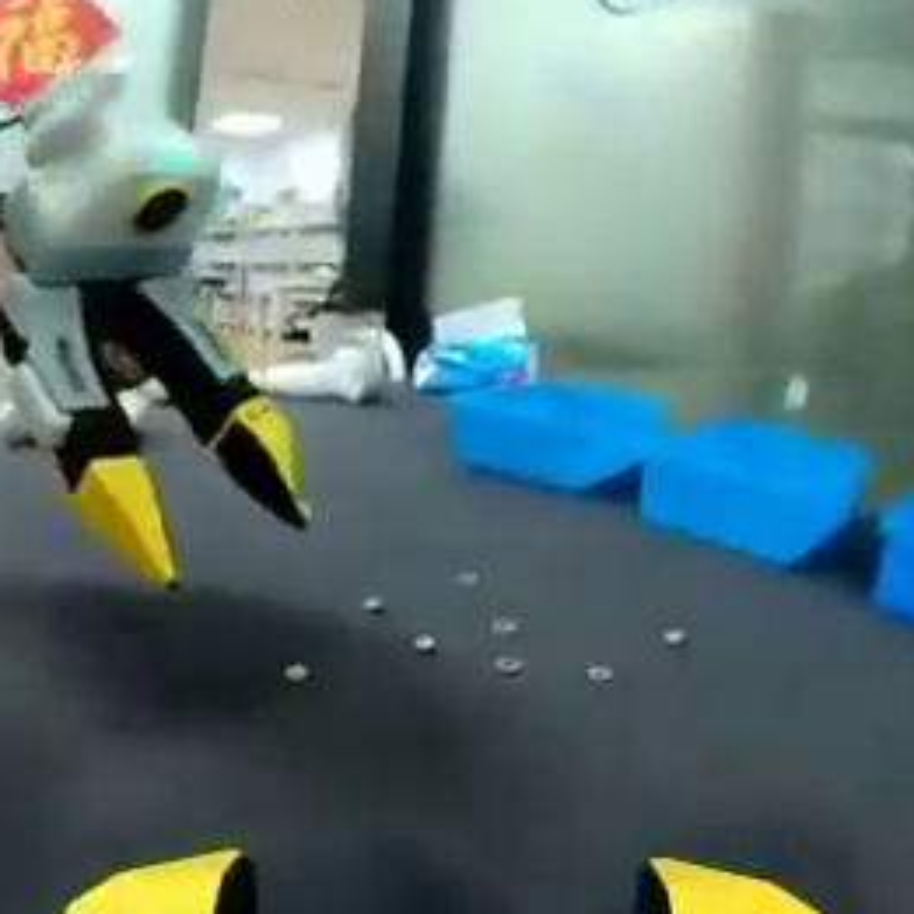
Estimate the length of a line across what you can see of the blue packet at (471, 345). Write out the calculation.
Actual span ≈ 13.0 cm
Edge pixels: (424, 352), (532, 338)
Span in the image = √((532 − 424)² + (352 − 338)²) = 109 px
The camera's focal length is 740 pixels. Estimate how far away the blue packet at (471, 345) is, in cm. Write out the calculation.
Depth = focal length × actual span ÷ span in the image = 740 × 13.0 ÷ 109 = 88.3 cm
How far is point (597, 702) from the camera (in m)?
0.264
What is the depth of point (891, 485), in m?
0.595
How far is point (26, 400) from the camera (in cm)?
23.0
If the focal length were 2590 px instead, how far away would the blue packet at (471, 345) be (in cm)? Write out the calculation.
Depth = focal length × actual span ÷ span in the image = 2590 × 13.0 ÷ 109 = 308.9 cm
